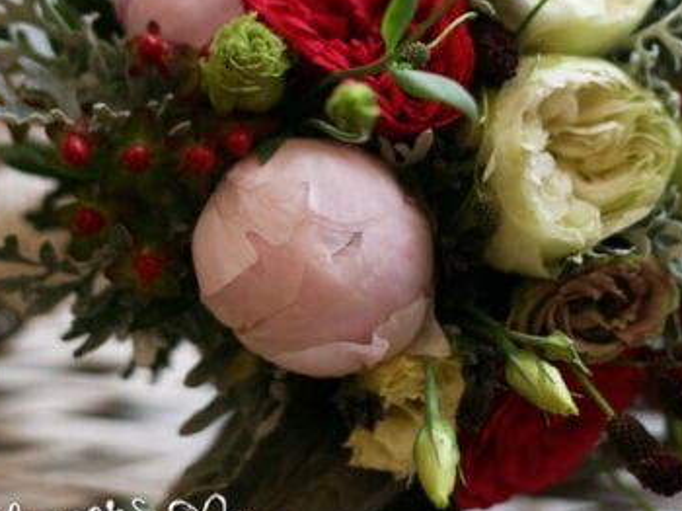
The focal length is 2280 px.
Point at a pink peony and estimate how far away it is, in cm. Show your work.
Position in the image: (318, 260)
Edges: (215, 192), (445, 348)
Size in pixels = √((445 - 215)² + (348 - 192)²) = 278 px
Physical size ≈ 8.6 cm
Depth = focal length · physical size / size in pixels = 2280 · 8.6 / 278 = 70.5 cm
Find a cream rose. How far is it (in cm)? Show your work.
Position in the image: (571, 160)
Edges: (509, 270), (622, 71)
Size in pixels = √((622 - 509)² + (270 - 71)²) = 229 px
Physical size ≈ 7.3 cm
Depth = focal length · physical size / size in pixels = 2280 · 7.3 / 229 = 72.7 cm
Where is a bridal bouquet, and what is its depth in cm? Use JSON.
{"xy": [449, 110], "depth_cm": 71.2}
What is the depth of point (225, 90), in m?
0.71
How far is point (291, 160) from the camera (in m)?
0.71
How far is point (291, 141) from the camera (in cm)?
71.6
